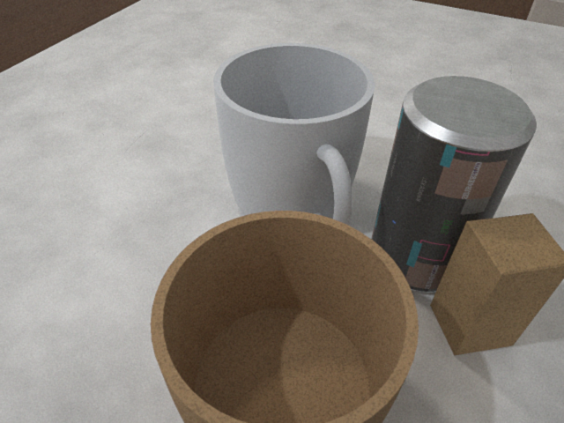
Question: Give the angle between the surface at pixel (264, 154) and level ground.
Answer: 89°.

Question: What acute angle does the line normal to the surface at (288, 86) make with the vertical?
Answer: 88°.

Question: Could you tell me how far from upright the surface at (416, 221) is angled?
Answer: 0°.

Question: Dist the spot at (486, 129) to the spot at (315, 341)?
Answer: 15 centimetres.

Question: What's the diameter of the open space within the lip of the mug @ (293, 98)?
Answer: 9 centimetres.

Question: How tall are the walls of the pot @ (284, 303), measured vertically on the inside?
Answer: 8 centimetres.

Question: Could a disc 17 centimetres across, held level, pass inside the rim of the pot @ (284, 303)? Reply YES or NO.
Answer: NO.

